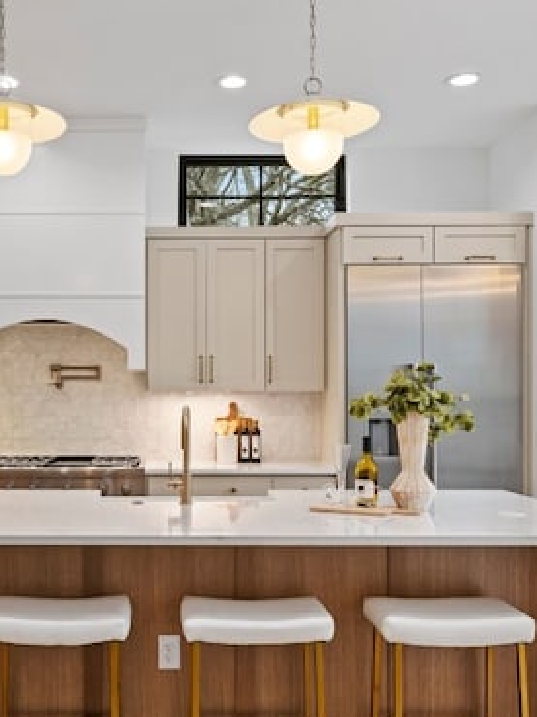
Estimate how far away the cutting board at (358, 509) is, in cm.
297.2
